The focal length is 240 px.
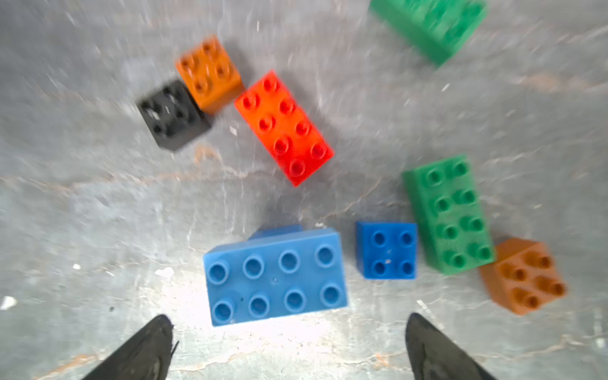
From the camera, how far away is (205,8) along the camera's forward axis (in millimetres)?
168

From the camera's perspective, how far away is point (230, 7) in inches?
6.62

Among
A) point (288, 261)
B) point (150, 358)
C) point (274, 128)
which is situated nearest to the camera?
point (150, 358)

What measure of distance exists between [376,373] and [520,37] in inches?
9.36

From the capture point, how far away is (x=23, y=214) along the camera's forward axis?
0.160m

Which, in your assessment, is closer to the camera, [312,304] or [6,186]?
[312,304]

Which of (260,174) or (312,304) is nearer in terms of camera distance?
(312,304)

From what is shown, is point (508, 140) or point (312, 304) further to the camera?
point (508, 140)

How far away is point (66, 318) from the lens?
0.523 feet

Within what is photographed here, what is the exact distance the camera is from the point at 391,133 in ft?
0.560

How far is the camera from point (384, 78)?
0.562ft

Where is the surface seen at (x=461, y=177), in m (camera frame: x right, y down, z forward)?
(0.093, -0.007, 0.148)

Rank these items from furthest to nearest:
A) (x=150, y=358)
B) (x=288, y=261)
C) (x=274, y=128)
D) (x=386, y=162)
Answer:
(x=386, y=162) → (x=274, y=128) → (x=288, y=261) → (x=150, y=358)

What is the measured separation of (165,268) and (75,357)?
8.7cm

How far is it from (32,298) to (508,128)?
35.4cm

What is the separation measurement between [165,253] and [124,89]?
4.49 inches

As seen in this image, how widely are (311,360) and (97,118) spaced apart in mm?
220

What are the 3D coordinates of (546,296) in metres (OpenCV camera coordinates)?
(0.145, 0.060, 0.153)

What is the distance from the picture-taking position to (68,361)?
15.9cm

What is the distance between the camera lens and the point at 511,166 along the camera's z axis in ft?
0.570

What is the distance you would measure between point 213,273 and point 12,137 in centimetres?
19.4

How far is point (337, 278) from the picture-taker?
4.19 inches

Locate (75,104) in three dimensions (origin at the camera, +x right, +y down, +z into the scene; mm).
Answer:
(-166, -58, 163)
